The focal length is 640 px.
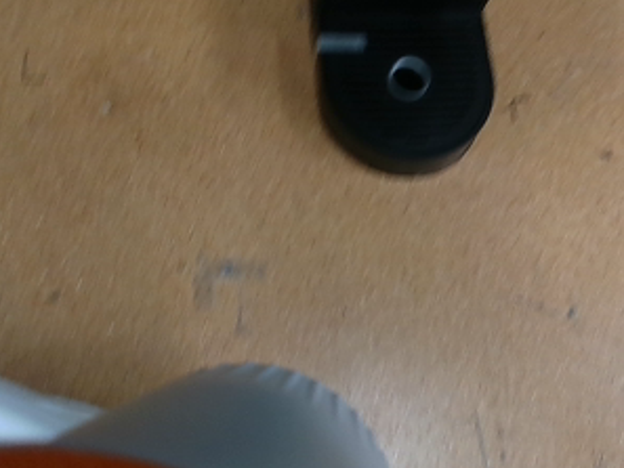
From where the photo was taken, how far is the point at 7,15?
44.6cm

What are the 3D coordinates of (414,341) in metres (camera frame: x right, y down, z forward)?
(0.066, 0.068, 0.409)

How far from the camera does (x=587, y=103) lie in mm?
475

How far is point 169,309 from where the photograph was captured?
0.40 metres

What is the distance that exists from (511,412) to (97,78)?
1.140 ft

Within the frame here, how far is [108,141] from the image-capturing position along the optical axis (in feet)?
1.40

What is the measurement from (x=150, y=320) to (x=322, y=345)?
10.7 centimetres

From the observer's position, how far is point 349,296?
1.355ft

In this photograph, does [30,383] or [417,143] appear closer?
[30,383]

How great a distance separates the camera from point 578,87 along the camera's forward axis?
47.8cm

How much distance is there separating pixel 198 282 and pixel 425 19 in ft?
0.78

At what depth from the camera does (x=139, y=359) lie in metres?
0.39

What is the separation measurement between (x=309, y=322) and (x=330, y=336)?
0.053 ft

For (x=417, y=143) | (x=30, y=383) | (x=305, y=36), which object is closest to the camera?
(x=30, y=383)

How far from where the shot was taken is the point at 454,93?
432 millimetres

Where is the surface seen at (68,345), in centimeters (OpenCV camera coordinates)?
(-14.5, 6.6, 38.6)

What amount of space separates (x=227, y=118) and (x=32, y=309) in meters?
0.17

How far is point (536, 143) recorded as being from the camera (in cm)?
46.1

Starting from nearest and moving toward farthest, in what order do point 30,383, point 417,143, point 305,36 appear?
point 30,383, point 417,143, point 305,36

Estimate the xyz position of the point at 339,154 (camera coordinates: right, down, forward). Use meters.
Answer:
(0.019, -0.055, 0.442)

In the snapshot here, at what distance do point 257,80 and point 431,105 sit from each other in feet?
0.40

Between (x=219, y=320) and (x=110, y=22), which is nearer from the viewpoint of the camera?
(x=219, y=320)

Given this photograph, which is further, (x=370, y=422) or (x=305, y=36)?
(x=305, y=36)
